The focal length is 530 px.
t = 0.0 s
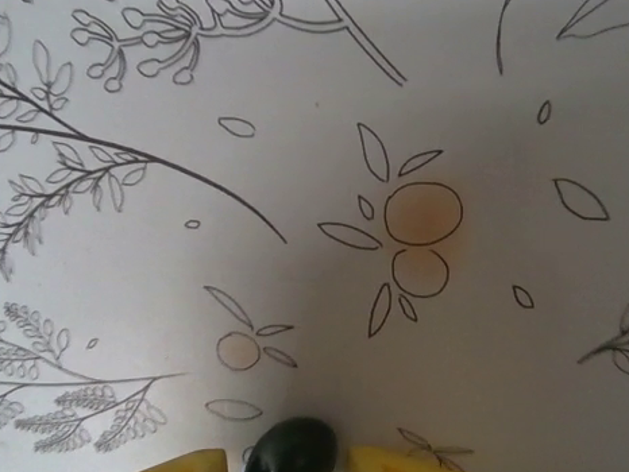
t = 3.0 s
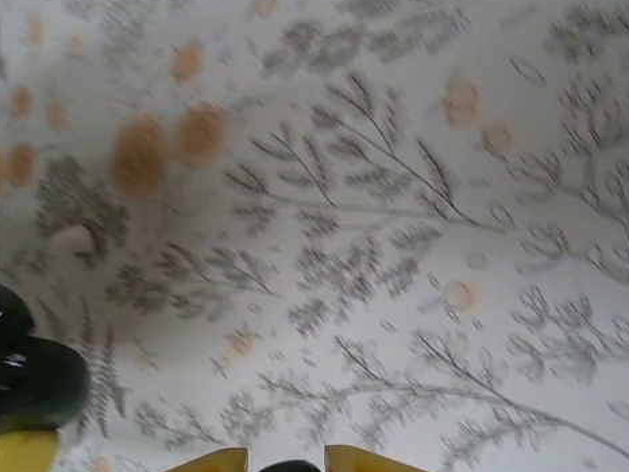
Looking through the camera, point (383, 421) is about 8 inches away.
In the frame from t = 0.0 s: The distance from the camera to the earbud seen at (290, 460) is 4 inches.
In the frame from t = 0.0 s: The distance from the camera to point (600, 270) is 3 inches.
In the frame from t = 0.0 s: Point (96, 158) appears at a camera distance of 4 inches.
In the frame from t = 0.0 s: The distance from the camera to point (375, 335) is 4 inches.
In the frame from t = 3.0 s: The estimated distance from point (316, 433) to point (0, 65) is 12 inches.
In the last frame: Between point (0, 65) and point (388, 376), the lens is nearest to point (388, 376).
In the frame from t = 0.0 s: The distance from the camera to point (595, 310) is 3 inches.
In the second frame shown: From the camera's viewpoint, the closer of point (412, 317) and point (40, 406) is point (40, 406).
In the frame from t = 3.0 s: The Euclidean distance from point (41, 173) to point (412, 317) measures 9 inches.
